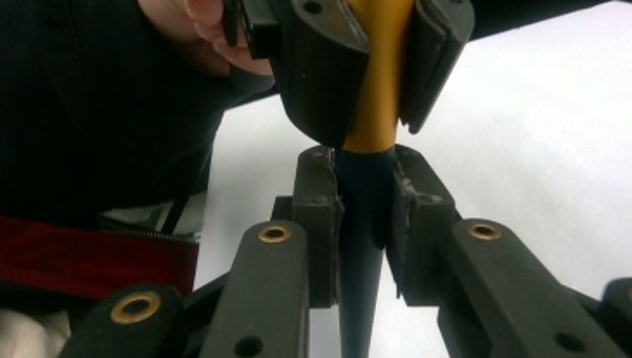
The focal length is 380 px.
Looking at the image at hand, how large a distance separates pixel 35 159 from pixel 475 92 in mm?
345

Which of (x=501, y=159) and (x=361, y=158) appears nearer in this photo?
(x=361, y=158)

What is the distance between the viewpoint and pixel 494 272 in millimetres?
60

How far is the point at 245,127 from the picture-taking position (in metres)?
0.409

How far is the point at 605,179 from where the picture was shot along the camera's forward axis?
22.6cm

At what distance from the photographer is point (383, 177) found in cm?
9.0

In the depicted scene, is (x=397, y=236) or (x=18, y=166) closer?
(x=397, y=236)

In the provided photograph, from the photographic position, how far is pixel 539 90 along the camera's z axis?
1.066 feet

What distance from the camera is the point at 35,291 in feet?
0.780

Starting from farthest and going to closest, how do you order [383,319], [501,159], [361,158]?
1. [501,159]
2. [383,319]
3. [361,158]

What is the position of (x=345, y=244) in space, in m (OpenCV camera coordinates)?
(0.008, 0.017, 0.096)

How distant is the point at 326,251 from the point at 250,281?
0.073 feet

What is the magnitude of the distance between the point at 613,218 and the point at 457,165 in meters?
0.099

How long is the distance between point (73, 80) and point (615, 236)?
302mm

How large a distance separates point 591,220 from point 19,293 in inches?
13.52

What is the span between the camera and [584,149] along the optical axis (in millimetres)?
251

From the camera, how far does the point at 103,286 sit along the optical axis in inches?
10.00

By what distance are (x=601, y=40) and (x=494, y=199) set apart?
269 millimetres

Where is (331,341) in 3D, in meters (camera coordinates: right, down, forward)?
(0.008, 0.082, 0.188)

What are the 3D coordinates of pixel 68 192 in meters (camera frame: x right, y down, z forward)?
(-0.161, 0.009, 0.250)

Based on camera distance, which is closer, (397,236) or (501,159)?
(397,236)

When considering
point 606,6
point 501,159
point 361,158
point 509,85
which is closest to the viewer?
point 361,158

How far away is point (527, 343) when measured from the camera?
1.81 inches
